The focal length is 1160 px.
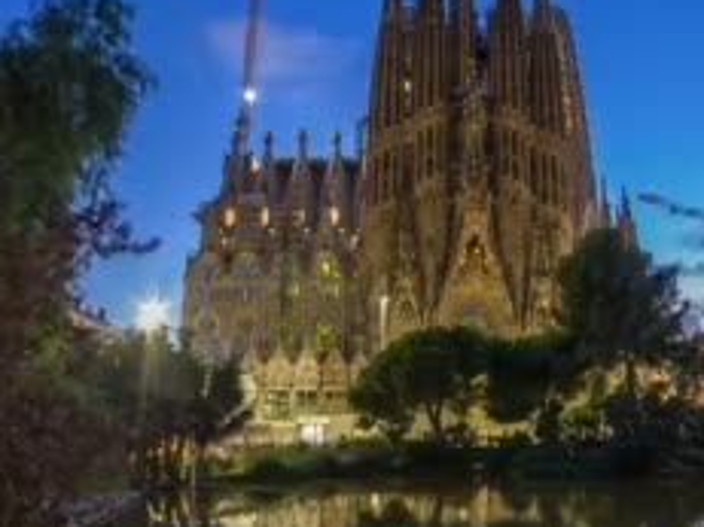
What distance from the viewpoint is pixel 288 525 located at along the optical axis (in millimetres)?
30029

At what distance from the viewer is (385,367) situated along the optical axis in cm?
5301

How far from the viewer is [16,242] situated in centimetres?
868

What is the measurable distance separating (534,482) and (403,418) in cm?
1095

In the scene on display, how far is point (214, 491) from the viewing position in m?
43.4

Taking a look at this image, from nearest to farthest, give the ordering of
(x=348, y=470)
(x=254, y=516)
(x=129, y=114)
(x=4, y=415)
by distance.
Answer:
1. (x=4, y=415)
2. (x=129, y=114)
3. (x=254, y=516)
4. (x=348, y=470)

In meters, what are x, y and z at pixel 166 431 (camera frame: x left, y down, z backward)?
(6.20, 5.68, -39.83)

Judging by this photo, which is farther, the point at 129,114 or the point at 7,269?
the point at 129,114

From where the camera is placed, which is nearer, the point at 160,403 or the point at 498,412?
the point at 160,403

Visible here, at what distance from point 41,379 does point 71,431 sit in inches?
28.3

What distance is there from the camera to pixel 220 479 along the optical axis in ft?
155

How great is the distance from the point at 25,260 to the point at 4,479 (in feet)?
5.06

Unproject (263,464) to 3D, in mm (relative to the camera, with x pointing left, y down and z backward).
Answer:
(3588, 8344, -48396)

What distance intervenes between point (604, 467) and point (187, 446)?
17298mm

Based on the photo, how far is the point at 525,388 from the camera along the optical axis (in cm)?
5087

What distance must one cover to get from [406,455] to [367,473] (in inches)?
74.8

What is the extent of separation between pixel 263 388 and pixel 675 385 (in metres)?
32.7

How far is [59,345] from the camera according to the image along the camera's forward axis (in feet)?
33.1

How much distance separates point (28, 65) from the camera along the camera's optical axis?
9.54m

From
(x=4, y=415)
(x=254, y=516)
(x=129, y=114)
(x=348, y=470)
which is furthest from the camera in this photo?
(x=348, y=470)

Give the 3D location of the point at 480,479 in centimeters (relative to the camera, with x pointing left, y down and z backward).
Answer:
(-514, 865, -4590)

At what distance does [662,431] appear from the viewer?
4522 centimetres

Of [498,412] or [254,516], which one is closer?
[254,516]
